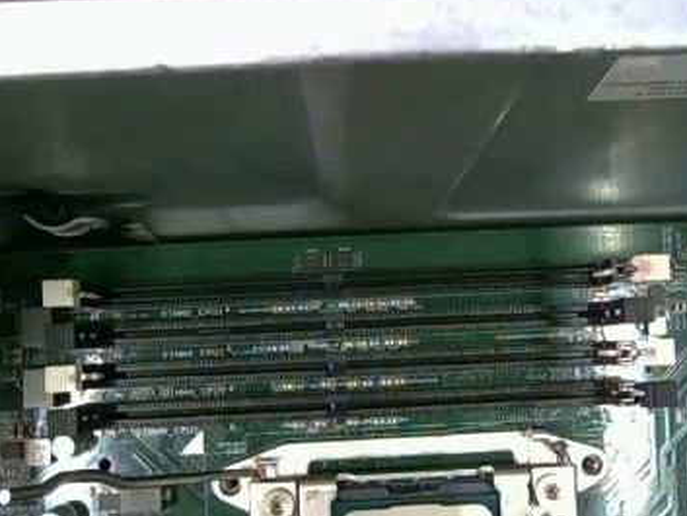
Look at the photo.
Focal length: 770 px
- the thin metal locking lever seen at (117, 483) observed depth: 19.2 centimeters
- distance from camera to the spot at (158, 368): 19.8 centimeters
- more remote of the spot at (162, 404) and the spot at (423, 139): the spot at (162, 404)
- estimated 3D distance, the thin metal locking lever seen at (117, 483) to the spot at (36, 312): 4.8 centimeters
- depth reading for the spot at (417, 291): 20.1 centimeters
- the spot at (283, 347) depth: 19.9 centimeters
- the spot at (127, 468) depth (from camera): 19.7 centimeters
